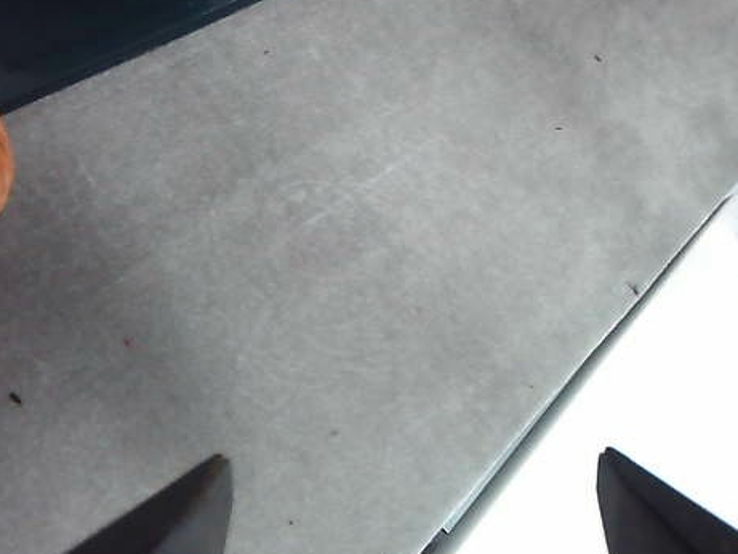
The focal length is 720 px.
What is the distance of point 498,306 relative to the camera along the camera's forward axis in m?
0.373

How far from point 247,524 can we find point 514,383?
14.8 cm

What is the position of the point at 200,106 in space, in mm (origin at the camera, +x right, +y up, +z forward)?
(-77, 78, 343)

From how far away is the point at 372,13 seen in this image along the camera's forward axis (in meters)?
0.405

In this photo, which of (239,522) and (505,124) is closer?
(239,522)

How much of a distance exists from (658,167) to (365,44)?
20.7 centimetres

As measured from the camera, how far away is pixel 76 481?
0.270 m

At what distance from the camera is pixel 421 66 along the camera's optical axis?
40.8 centimetres

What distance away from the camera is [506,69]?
1.428ft

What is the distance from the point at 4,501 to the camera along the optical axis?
25.9 cm

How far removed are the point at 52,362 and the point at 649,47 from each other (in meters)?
0.428

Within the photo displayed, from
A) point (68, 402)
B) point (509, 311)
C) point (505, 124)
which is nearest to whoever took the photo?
point (68, 402)

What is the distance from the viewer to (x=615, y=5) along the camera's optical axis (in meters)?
0.500

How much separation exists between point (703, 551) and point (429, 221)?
0.974ft

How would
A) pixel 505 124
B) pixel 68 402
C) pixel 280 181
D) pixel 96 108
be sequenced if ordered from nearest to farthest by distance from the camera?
pixel 68 402
pixel 96 108
pixel 280 181
pixel 505 124

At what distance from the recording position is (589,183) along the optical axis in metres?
0.432

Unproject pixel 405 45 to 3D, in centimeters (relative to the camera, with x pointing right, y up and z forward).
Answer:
(2.1, 12.8, 40.8)

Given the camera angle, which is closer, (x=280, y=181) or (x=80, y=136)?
(x=80, y=136)

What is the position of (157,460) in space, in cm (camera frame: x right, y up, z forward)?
(-8.1, -7.0, 28.4)

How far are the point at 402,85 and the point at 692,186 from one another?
8.37 inches

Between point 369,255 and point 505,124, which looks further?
point 505,124

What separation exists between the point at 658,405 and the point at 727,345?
0.075 meters

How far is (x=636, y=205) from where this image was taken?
442 mm
